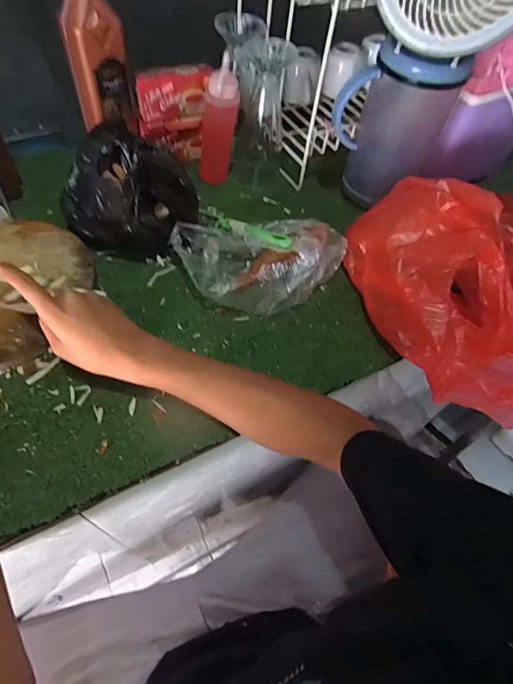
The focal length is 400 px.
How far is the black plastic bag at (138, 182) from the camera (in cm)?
52.7
